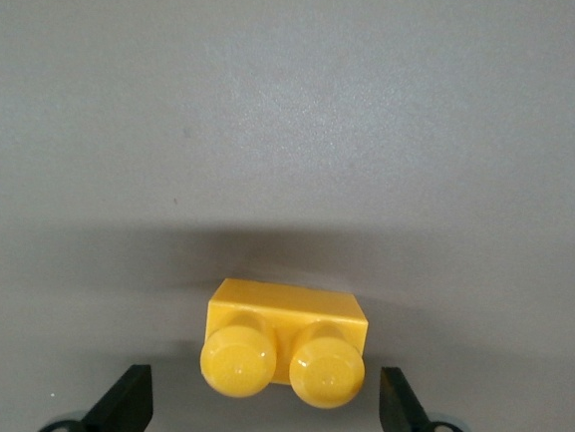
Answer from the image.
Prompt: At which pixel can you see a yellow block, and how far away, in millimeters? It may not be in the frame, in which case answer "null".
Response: (284,344), 147 mm

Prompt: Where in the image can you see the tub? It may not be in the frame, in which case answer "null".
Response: null

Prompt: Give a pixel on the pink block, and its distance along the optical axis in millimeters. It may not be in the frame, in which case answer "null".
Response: null

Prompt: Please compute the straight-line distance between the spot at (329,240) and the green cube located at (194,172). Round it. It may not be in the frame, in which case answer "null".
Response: null

